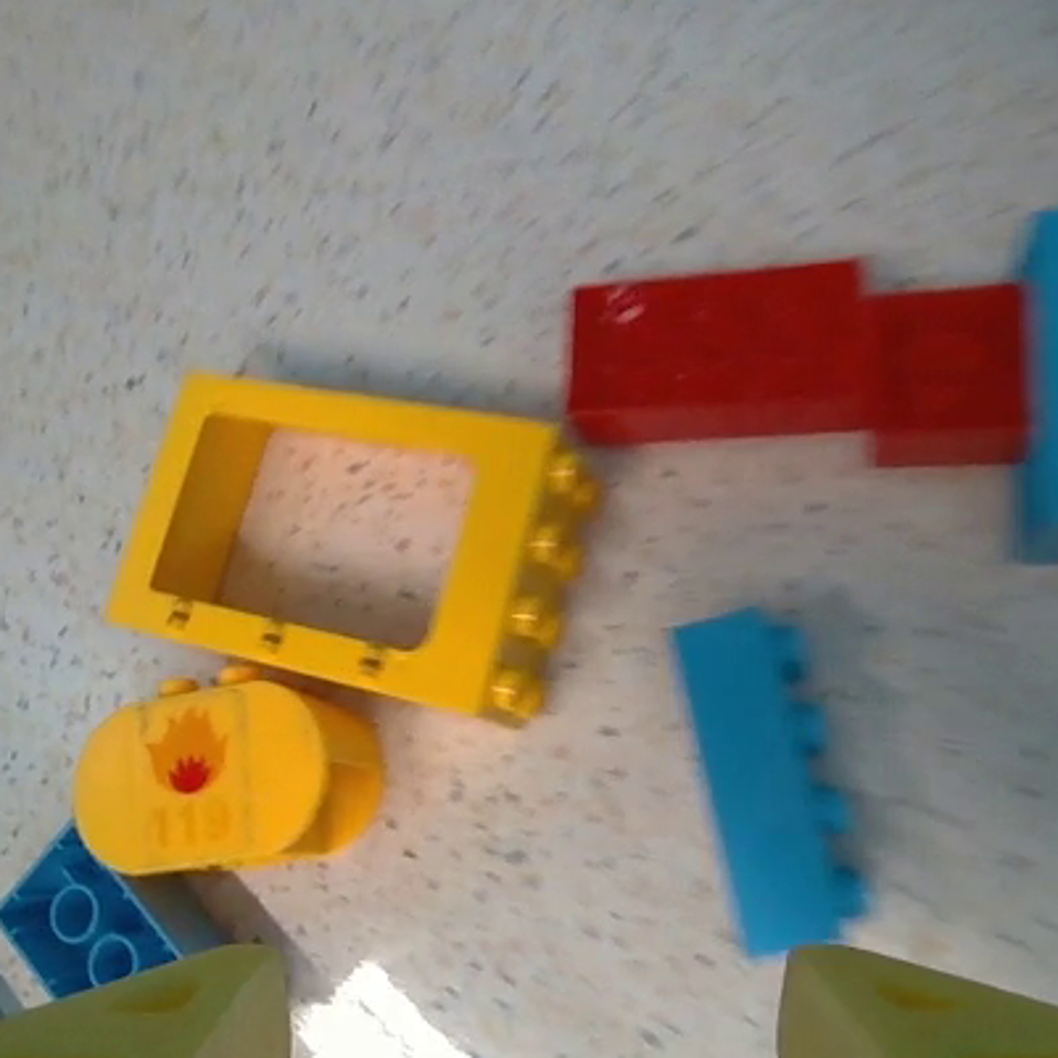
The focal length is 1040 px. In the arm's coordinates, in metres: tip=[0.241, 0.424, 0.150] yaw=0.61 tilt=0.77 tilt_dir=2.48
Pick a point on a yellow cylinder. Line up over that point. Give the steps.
Yellow cylinder: pixel (222, 774)
Where the gripper would land: (701, 936)
Offset right in the picture ≈ -0.097 m
Offset up in the picture ≈ 0.035 m
Picture right, in the arm's axes = (cos(yaw), sin(yaw)) = (cos(0.61), sin(0.61)) = (0.820, 0.573)
Picture up, in the arm's axes = (-sin(yaw), cos(yaw)) = (-0.573, 0.820)
Move = offset right × picture right + offset up × picture up = -0.097 × (0.820, 0.573) + 0.035 × (-0.573, 0.820) = (-0.100, -0.027) m
Goal = tip + move = (0.241, 0.424) + (-0.100, -0.027) = (0.141, 0.397) m
Distance to move = √((-0.100)² + (-0.027)²) = 0.104 m
Already lined up (within 0.02 m)? 0.104 ≥ 0.02, so no
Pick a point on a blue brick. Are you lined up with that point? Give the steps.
Blue brick: pixel (777, 774)
Where the gripper would land: (701, 936)
Offset right in the picture ≈ 0.019 m
Offset up in the picture ≈ 0.031 m
Picture right, in the arm's axes = (cos(yaw), sin(yaw)) = (cos(0.61), sin(0.61)) = (0.820, 0.573)
Picture up, in the arm's axes = (-sin(yaw), cos(yaw)) = (-0.573, 0.820)
Move = offset right × picture right + offset up × picture up = 0.019 × (0.820, 0.573) + 0.031 × (-0.573, 0.820) = (-0.002, 0.036) m
Goal = tip + move = (0.241, 0.424) + (-0.002, 0.036) = (0.239, 0.460) m
Distance to move = √((-0.002)² + 0.036²) = 0.036 m
Lined up (within 0.02 m)? 0.036 ≥ 0.02, so no
